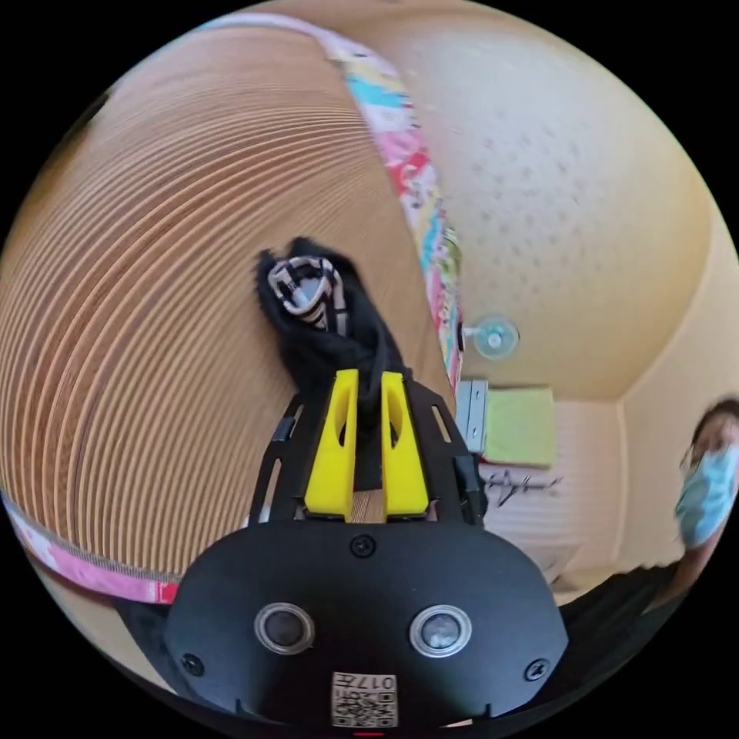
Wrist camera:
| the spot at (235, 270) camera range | 16 centimetres |
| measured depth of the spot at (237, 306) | 17 centimetres |
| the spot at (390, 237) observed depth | 46 centimetres |
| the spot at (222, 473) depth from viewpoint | 16 centimetres |
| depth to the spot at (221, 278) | 15 centimetres |
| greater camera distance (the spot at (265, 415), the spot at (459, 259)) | the spot at (459, 259) |
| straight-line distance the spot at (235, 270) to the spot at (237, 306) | 3 centimetres |
